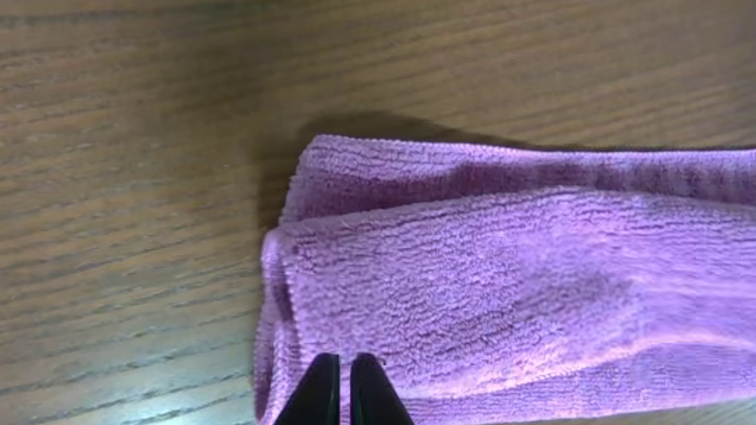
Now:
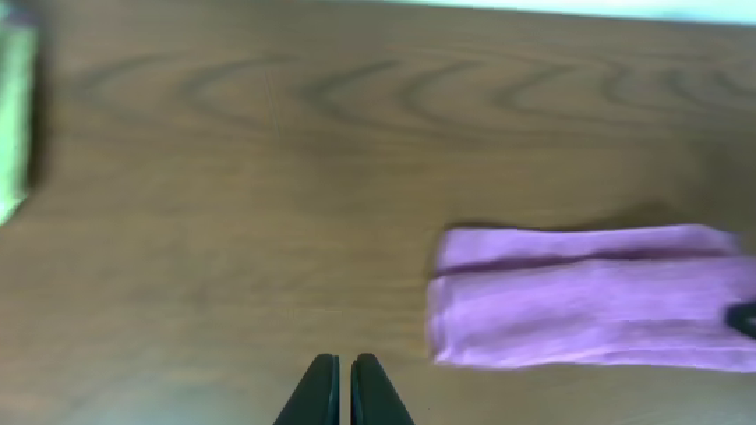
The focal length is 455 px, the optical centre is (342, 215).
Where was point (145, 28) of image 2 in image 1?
out of view
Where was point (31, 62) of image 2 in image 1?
out of view
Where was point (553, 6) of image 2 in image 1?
out of view
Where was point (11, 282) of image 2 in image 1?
out of view
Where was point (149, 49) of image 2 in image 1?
out of view
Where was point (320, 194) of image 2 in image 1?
[185, 121]
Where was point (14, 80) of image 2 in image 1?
out of view
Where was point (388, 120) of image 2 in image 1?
out of view
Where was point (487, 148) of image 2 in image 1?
out of view
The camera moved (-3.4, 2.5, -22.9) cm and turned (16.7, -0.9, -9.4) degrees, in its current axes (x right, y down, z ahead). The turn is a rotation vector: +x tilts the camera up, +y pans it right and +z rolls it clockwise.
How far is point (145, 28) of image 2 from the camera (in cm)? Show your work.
Same point in image 1: out of view, so can't triangulate
Estimated depth ≈ 40.1 cm
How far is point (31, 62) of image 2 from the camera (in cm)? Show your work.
Same point in image 1: out of view, so can't triangulate
Estimated depth ≈ 37.3 cm
